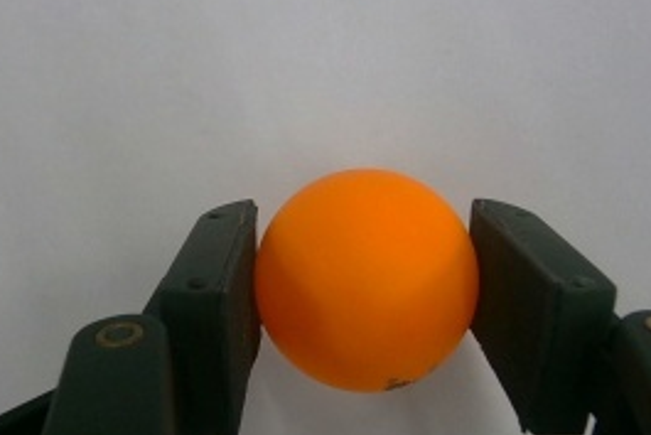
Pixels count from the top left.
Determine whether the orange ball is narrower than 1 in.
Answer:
No.
